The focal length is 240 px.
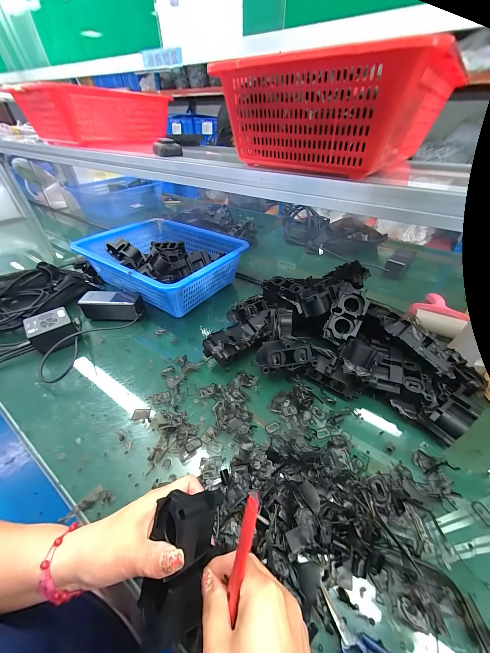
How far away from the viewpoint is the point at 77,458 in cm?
33.9

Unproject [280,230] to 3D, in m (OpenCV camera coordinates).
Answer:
(0.178, -0.480, 1.175)

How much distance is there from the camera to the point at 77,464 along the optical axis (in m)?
0.333

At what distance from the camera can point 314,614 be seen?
0.761ft

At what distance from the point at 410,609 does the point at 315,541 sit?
0.347ft

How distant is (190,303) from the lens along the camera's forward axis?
57.3cm

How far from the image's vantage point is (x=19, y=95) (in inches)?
27.44

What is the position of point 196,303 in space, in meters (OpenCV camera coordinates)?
(-0.124, -0.059, 0.601)

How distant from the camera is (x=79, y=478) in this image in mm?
318

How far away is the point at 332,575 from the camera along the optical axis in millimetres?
252

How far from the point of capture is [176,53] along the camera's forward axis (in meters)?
0.508

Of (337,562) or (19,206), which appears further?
(19,206)

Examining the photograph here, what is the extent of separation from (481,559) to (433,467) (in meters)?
0.093

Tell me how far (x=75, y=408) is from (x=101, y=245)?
19.33 inches

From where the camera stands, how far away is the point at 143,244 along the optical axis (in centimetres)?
79.4

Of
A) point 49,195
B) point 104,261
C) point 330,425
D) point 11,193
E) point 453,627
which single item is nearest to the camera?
point 453,627

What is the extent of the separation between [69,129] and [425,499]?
1135 mm

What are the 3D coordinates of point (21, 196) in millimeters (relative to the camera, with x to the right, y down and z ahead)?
(-1153, -670, 1213)

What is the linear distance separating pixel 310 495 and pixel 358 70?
47.8cm

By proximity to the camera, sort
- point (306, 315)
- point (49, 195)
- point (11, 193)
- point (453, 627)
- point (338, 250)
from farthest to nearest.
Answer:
point (49, 195)
point (11, 193)
point (338, 250)
point (306, 315)
point (453, 627)

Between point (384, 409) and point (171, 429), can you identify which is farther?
point (384, 409)

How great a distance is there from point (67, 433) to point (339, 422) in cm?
42.8

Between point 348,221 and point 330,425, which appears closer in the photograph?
point 330,425
